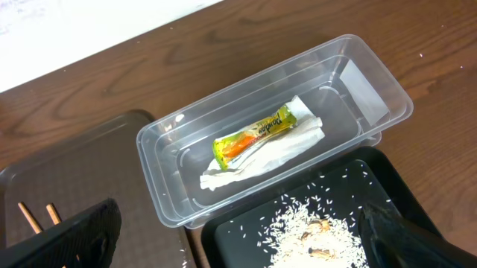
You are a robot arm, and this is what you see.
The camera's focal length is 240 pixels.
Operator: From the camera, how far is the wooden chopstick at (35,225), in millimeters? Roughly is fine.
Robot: 388 millimeters
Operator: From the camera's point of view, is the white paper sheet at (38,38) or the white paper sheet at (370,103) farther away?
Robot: the white paper sheet at (38,38)
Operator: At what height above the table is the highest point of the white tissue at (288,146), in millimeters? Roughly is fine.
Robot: 34 millimeters
